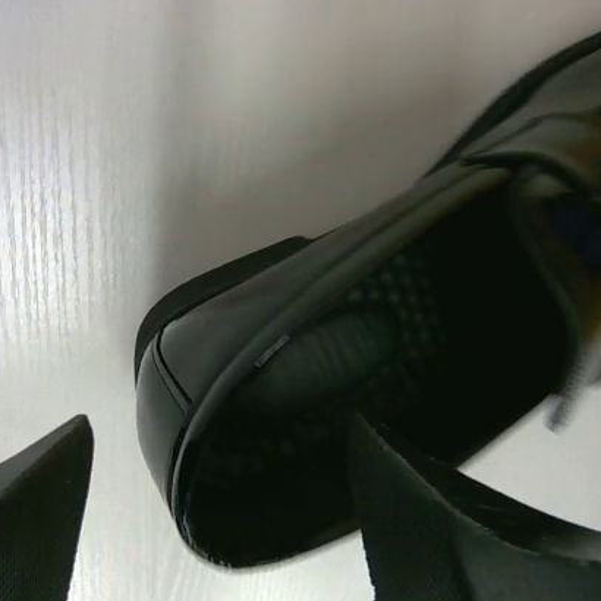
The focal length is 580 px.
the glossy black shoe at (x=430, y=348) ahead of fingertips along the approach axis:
6.7 centimeters.
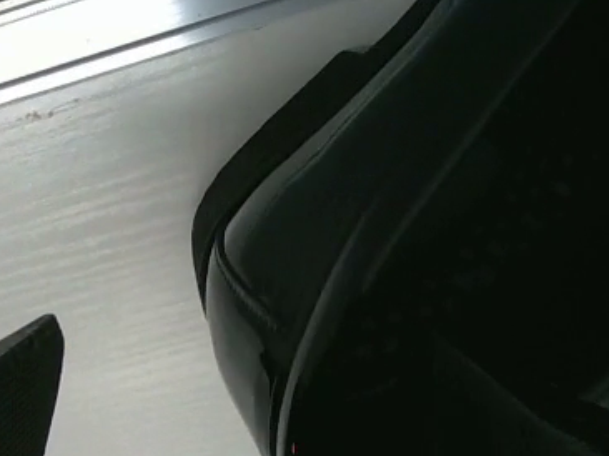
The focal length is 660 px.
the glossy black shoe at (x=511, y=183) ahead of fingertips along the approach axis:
6.6 centimeters.
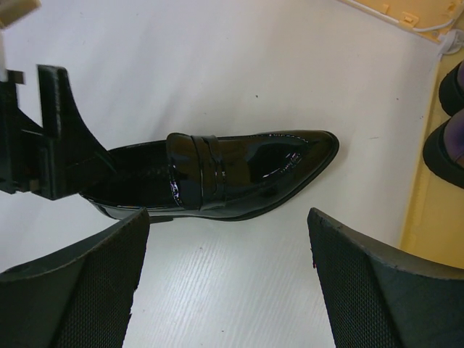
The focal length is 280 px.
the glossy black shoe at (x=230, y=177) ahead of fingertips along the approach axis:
11.6 centimeters.
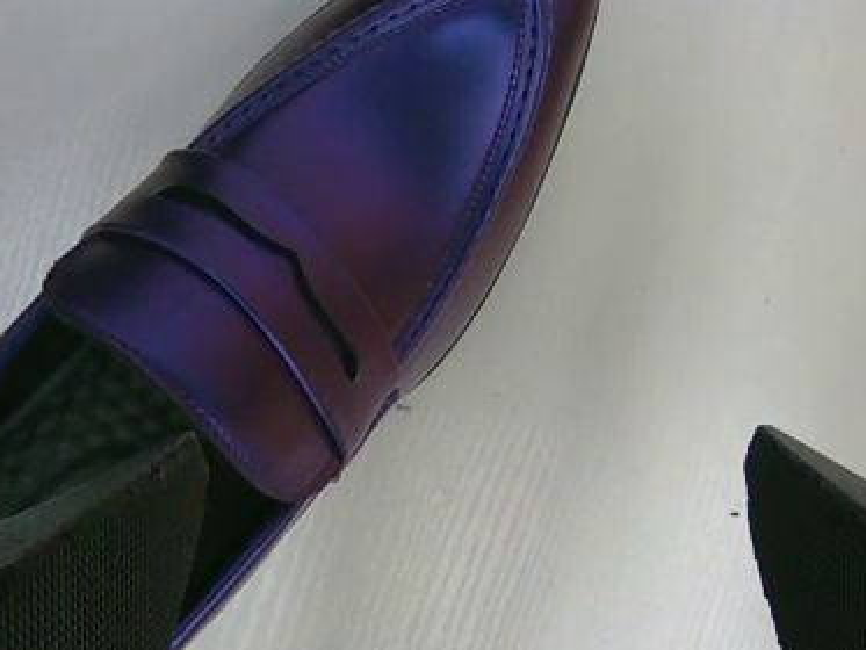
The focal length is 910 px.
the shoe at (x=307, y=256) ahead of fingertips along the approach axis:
7.4 centimeters.
